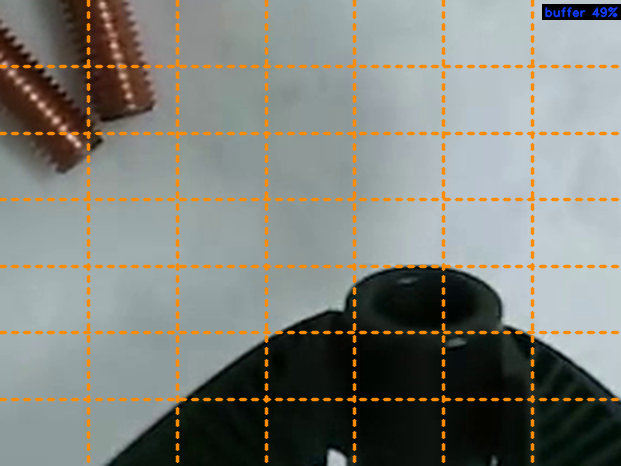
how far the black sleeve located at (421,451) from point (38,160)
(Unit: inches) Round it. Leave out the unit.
3
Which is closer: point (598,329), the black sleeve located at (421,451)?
black sleeve located at (421,451)
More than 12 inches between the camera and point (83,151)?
No.
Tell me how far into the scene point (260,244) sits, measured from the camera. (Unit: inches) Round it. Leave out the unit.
6
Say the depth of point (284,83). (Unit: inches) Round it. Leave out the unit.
6
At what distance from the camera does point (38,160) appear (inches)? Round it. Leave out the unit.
6
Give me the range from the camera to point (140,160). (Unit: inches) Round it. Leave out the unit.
6
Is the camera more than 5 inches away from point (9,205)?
Yes.
